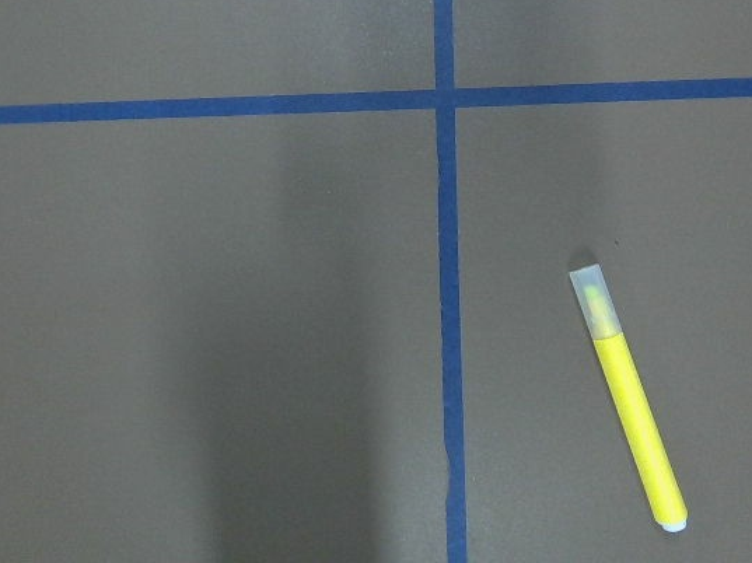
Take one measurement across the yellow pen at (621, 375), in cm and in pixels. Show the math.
Real size: about 13.8 cm
Opposite edges: (584, 267), (676, 531)
Size in pixels = sqrt((676 - 584)^2 + (531 - 267)^2) = 280 px
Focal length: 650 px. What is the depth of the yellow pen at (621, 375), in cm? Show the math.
Distance from the camera = focal length * real size / size in pixels = 650 * 13.8 / 280 = 32.0 cm
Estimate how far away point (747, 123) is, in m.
0.334
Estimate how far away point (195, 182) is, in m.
0.346
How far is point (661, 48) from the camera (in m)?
0.338
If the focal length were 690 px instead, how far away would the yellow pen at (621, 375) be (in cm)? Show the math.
Distance from the camera = focal length * real size / size in pixels = 690 * 13.8 / 280 = 34.0 cm
